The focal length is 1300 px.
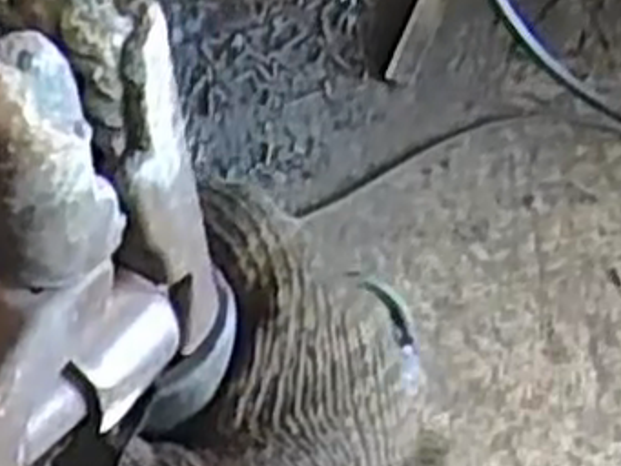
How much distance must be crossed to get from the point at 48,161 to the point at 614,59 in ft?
3.512

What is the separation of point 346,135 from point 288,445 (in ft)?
3.001

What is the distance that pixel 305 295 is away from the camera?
0.980 ft

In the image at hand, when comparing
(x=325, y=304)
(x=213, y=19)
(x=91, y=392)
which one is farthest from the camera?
(x=213, y=19)

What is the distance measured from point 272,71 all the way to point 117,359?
944mm

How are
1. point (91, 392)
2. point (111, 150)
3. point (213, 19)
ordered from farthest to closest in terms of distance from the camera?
1. point (213, 19)
2. point (91, 392)
3. point (111, 150)

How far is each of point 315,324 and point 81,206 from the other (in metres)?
0.096

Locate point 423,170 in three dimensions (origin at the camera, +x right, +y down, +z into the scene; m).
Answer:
(0.105, -0.058, 1.203)

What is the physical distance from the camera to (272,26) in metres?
1.181

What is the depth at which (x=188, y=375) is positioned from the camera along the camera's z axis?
0.284 m

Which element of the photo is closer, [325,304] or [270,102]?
[325,304]

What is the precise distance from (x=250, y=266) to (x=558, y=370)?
3.180ft

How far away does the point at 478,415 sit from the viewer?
1221mm

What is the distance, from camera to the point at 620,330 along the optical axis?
1.229m

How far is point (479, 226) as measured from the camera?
3.985 feet

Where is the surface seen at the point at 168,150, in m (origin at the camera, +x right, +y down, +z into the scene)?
(-0.025, -0.014, 0.227)

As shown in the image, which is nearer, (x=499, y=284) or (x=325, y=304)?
(x=325, y=304)

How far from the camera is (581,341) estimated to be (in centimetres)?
122.6

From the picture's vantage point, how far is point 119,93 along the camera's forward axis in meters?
0.211

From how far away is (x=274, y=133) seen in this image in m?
1.194

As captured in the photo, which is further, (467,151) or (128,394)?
(467,151)

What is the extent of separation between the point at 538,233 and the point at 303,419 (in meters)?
0.946

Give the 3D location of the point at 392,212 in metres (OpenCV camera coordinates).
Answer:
(0.076, -0.019, 1.205)
